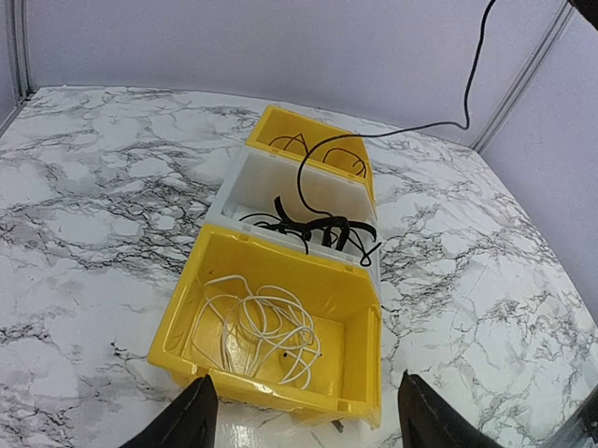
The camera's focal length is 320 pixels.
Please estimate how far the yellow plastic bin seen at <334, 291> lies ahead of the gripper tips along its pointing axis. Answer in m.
Roughly 0.161 m.
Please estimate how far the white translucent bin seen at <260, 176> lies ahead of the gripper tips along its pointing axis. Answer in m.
Roughly 0.270 m.
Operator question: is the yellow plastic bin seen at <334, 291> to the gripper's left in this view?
no
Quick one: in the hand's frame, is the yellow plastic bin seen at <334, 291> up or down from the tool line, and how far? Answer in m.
Down by 0.074 m.
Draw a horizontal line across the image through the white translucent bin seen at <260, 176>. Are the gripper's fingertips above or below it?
Below.
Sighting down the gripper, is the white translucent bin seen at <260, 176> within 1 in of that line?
no
